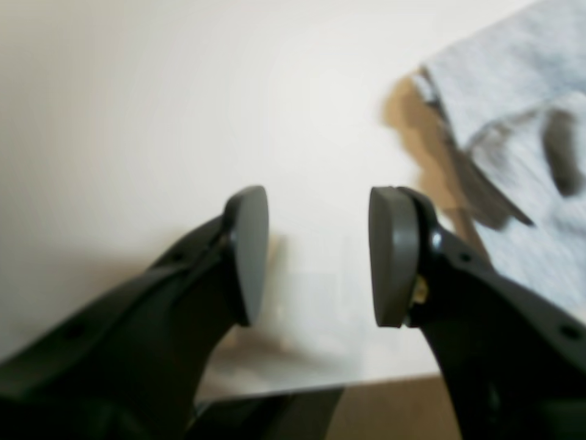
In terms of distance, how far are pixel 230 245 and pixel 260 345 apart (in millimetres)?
184

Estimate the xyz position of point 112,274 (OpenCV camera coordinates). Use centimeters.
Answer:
(-15.1, 4.6, 29.5)

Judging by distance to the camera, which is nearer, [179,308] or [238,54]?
[179,308]

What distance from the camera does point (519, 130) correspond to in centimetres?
12.3

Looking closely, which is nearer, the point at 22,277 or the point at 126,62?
the point at 126,62

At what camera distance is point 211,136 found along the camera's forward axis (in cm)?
23.1

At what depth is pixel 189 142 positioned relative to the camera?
0.24m

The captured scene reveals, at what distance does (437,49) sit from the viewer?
16.2 centimetres

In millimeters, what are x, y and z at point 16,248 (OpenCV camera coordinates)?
(-264, 27, 343)

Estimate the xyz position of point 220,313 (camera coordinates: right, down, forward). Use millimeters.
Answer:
(-20, 26, 94)

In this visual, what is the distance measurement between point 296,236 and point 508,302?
0.545ft

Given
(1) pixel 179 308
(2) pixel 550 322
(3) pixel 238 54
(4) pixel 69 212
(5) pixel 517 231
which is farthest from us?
(4) pixel 69 212

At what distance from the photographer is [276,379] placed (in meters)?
0.25

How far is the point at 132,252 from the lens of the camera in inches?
11.05

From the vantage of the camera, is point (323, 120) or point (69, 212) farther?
point (69, 212)

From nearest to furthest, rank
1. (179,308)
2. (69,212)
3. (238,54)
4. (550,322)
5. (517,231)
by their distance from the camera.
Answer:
1. (550,322)
2. (179,308)
3. (517,231)
4. (238,54)
5. (69,212)

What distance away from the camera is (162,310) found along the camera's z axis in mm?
72

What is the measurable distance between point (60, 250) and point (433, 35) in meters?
0.34

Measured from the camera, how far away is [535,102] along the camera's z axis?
13.3 cm

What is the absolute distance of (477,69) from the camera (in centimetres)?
13.4

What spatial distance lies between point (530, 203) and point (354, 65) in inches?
4.52

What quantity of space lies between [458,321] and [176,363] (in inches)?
2.61

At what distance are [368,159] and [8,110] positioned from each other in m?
0.32
